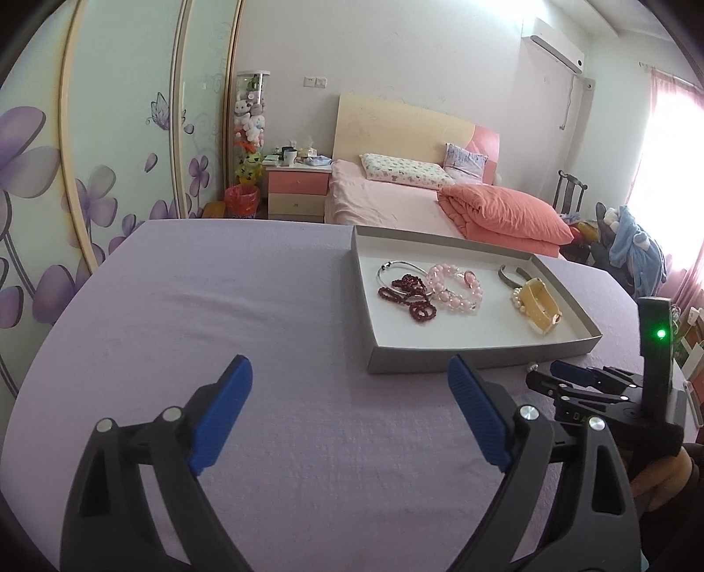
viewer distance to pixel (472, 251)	15.4in.
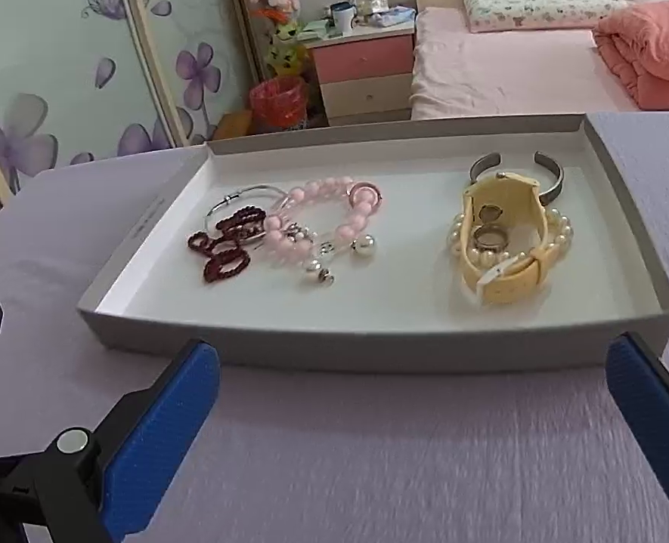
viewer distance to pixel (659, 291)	7.2in.
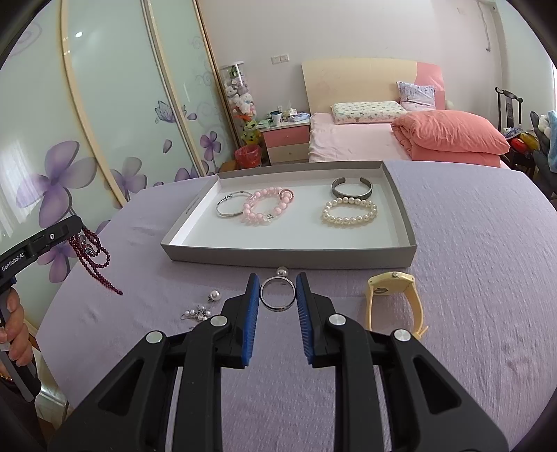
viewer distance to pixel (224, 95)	76.4in.
